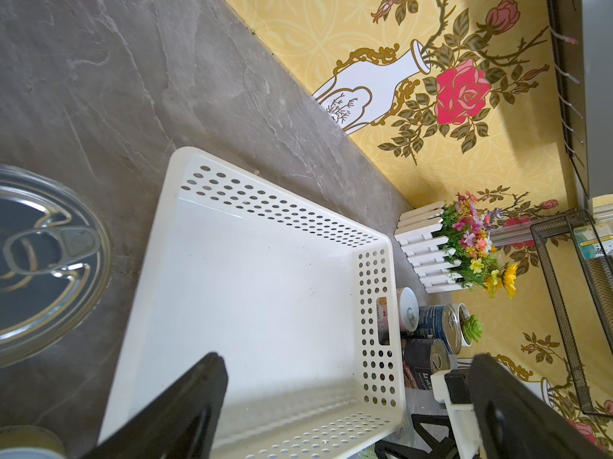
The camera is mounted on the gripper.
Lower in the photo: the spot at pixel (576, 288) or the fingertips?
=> the fingertips
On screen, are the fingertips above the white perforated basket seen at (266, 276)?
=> no
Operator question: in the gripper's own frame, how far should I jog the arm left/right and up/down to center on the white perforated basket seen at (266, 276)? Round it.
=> 10 centimeters to the left and 12 centimeters down
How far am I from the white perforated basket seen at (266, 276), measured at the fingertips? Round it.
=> about 26 centimeters
